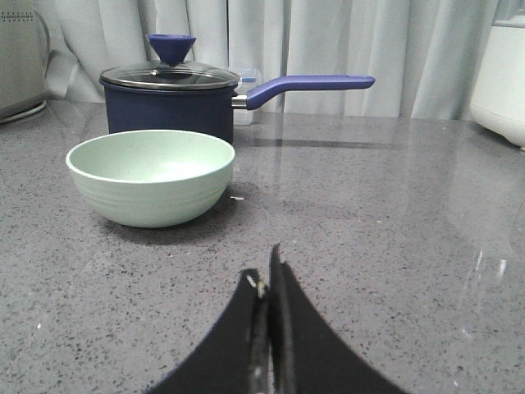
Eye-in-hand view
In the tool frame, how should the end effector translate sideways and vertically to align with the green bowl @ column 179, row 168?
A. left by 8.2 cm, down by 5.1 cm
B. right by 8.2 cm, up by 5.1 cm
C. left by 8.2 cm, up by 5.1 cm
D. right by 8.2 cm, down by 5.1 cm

A. left by 8.2 cm, down by 5.1 cm

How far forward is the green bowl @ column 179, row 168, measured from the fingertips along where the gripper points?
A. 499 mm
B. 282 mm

B. 282 mm

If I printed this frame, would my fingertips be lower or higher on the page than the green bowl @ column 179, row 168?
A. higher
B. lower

B. lower

